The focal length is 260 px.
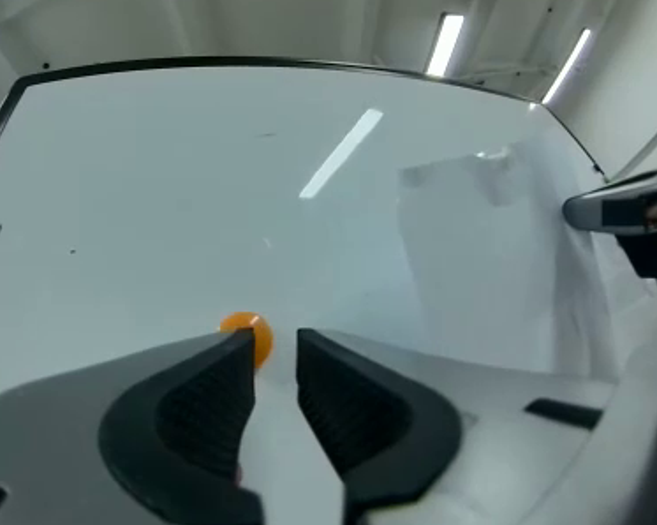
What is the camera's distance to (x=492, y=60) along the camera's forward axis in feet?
10.063

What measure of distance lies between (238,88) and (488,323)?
0.310 meters

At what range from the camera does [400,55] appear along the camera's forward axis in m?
2.647

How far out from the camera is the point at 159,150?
0.536ft

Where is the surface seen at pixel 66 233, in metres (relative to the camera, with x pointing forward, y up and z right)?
(0.117, 0.009, -0.161)

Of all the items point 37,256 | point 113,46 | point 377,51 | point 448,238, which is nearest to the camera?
point 37,256

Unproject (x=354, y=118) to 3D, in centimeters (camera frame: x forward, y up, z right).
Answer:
(25.7, 15.0, 3.3)

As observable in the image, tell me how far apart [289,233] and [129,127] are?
0.165 metres

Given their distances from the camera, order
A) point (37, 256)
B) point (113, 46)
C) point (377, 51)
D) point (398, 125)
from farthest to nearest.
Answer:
point (377, 51) > point (113, 46) > point (398, 125) > point (37, 256)

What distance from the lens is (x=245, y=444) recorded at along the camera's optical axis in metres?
0.119

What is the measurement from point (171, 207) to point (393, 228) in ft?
0.529

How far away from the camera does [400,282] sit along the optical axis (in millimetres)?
186

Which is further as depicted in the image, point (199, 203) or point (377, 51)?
point (377, 51)

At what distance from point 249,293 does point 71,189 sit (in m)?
0.147

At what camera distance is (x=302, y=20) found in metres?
1.923

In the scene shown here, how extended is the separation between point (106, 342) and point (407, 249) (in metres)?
0.200

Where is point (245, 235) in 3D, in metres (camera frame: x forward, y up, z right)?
(0.162, 0.016, -0.052)

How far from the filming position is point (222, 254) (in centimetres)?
15.2

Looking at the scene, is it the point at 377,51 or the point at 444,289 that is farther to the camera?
the point at 377,51

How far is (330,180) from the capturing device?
206 mm

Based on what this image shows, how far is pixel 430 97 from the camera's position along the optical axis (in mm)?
350

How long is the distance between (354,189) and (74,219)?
8.12 inches

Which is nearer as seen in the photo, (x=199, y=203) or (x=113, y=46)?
(x=199, y=203)
